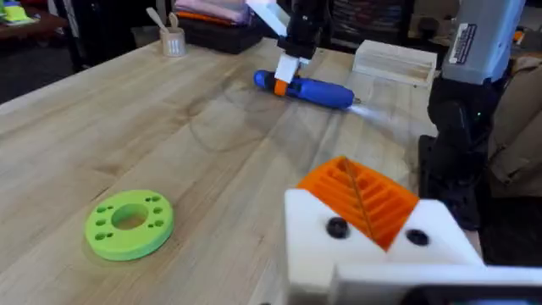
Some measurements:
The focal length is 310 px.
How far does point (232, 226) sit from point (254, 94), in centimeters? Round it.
About 35 cm apart.

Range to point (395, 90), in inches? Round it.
I'd say 28 in.

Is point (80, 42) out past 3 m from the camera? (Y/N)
N

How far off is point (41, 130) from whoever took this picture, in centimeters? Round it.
48 cm or so.

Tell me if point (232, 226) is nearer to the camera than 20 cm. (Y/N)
N

